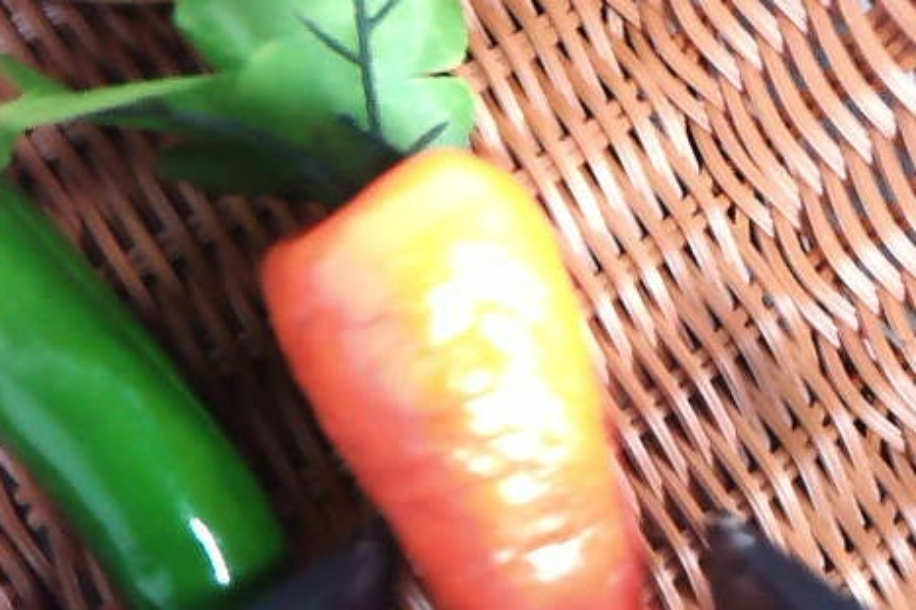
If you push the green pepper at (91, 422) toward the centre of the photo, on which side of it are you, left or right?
left
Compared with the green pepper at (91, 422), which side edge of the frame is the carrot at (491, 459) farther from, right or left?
left
